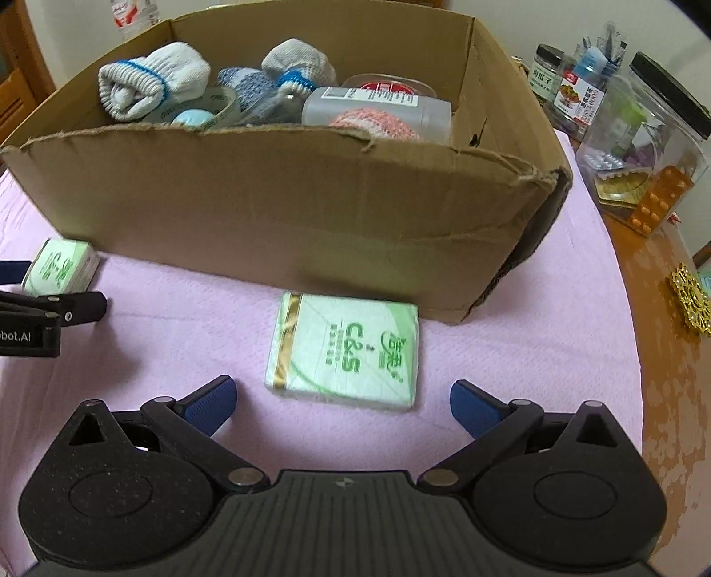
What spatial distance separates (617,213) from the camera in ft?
0.720

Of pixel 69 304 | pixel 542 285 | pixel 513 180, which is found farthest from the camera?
pixel 542 285

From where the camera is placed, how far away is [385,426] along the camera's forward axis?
13.9 cm

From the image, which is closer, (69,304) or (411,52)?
(69,304)

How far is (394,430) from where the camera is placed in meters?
0.139

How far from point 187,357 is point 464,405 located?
13.2 centimetres

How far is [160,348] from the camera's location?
0.504 feet

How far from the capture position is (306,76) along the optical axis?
194 mm

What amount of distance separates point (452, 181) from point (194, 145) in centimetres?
8.0

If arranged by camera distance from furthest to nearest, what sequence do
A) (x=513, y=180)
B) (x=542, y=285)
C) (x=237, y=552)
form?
(x=542, y=285) > (x=513, y=180) > (x=237, y=552)

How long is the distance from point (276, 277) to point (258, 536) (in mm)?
131

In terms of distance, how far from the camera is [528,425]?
0.076 metres

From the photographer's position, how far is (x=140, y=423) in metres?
0.075

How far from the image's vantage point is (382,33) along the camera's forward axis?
19.2cm

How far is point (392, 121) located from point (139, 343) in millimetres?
175

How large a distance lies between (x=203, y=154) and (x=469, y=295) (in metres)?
0.119

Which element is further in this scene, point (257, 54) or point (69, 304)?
point (257, 54)

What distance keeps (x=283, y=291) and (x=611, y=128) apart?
0.278m

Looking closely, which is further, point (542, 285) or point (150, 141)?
point (542, 285)

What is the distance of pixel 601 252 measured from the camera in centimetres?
19.9

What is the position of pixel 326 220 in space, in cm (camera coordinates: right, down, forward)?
(-1.0, -3.1, 11.3)

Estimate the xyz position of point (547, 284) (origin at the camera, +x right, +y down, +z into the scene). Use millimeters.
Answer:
(122, -15, 183)

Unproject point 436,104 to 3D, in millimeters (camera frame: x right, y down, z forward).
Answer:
(45, -113, 154)
